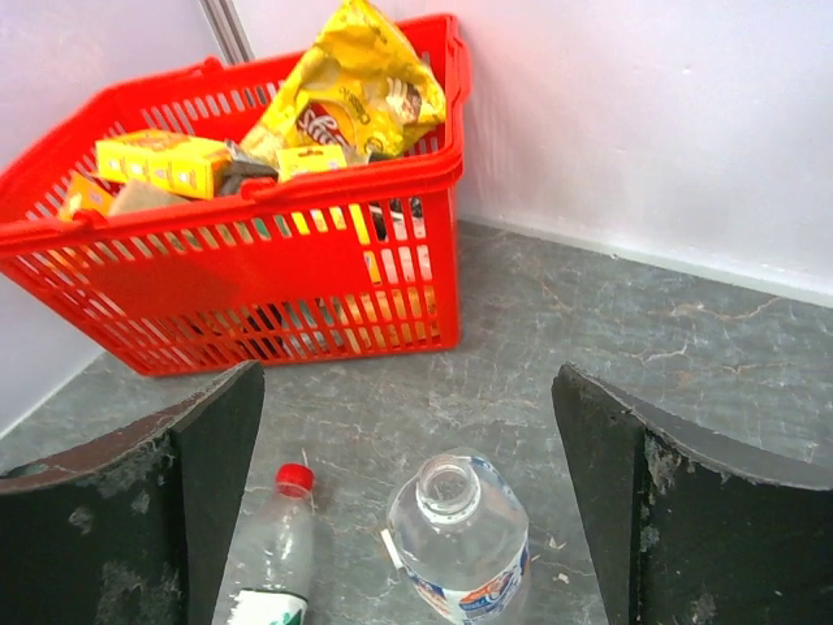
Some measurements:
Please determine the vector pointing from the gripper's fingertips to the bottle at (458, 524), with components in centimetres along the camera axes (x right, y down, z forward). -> (2.3, 8.3, 9.5)
